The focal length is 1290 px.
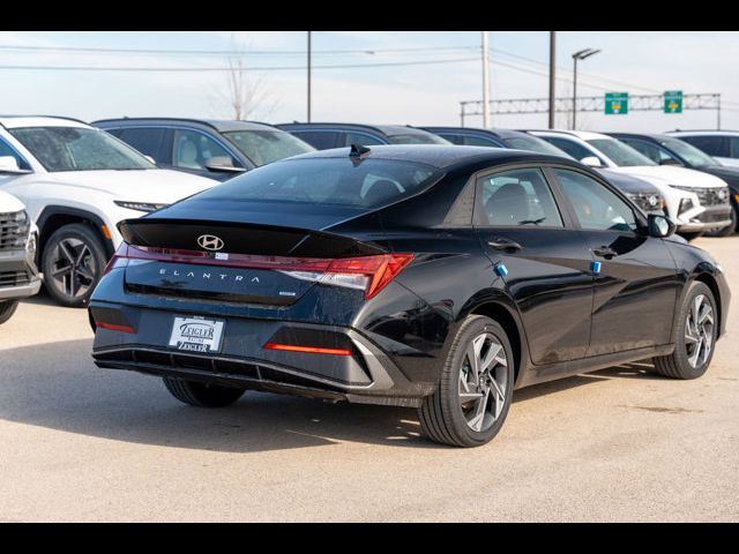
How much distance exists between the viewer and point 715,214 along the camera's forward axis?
66.2ft

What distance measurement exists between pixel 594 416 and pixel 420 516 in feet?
8.43

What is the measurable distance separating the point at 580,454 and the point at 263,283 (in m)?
1.86

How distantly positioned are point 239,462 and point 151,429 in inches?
35.2

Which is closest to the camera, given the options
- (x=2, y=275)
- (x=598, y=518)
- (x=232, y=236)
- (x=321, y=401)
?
(x=598, y=518)

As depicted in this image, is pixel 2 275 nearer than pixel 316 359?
No

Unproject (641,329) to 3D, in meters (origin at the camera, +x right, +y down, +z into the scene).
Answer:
(1.73, 0.33, 8.20)

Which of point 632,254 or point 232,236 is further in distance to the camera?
point 632,254

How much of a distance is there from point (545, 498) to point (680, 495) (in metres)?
0.62

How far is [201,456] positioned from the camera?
641cm

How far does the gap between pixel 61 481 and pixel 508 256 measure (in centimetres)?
263

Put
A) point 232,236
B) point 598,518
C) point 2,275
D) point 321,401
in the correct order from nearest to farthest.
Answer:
point 598,518
point 232,236
point 321,401
point 2,275

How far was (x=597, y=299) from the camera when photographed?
25.2 feet

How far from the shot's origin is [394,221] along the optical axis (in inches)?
255

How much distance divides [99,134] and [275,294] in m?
8.06

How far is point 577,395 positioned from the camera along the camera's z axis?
8.31 m

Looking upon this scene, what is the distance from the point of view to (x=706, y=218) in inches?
783

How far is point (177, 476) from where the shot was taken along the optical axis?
5980 millimetres

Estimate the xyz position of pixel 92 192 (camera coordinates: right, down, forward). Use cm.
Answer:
(-257, -79, 1198)

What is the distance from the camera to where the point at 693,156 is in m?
23.6

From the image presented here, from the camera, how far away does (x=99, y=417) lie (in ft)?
23.9

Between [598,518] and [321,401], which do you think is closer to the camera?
[598,518]

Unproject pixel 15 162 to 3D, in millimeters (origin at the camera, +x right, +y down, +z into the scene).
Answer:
(-3330, -1081, 12148)
